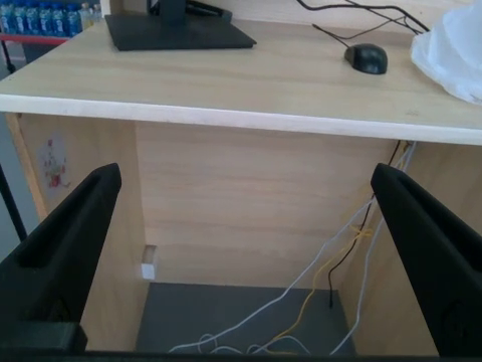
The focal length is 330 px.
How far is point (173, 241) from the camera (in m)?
1.134
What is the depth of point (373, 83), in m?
0.453
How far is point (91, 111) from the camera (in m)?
0.344
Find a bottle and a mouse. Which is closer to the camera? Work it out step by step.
Bottle: at (7, 18), depth ≈ 158.1 cm
Mouse: at (367, 56), depth ≈ 48.7 cm
Compare the depths: 48.7 < 158.1
Closer: mouse
